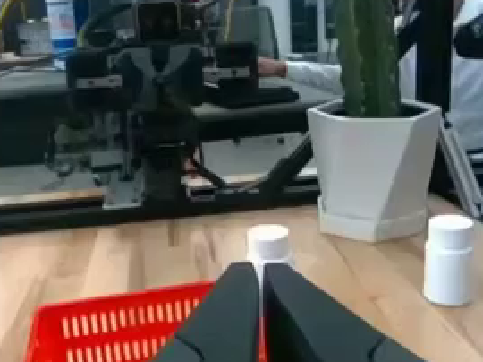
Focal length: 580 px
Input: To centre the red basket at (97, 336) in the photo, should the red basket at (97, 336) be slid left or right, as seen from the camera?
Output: right
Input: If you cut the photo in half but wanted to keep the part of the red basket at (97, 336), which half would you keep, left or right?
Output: left
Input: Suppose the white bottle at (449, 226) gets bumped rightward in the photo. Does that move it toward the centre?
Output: no
